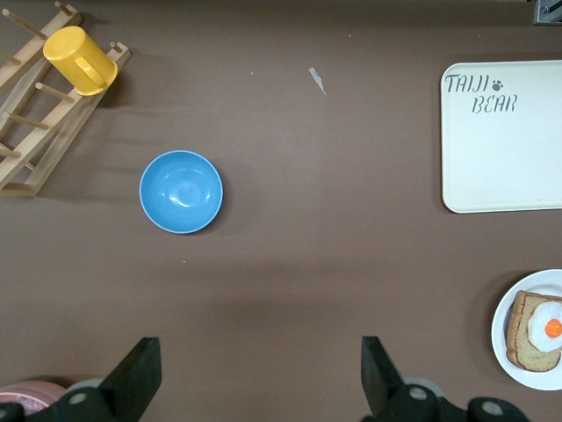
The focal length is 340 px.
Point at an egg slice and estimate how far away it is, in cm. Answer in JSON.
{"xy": [545, 321], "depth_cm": 59.4}
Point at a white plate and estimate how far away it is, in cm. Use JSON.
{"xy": [545, 281], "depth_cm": 60.6}
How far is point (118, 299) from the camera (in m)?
0.607
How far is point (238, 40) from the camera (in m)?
0.588
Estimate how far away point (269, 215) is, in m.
0.607
